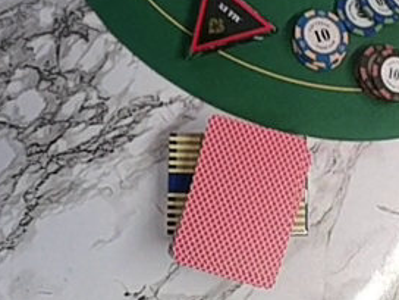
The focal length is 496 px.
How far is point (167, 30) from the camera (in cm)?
35.2
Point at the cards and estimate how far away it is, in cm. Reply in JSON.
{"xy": [241, 199], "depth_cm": 29.0}
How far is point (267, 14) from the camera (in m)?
0.356
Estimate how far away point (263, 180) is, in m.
0.293
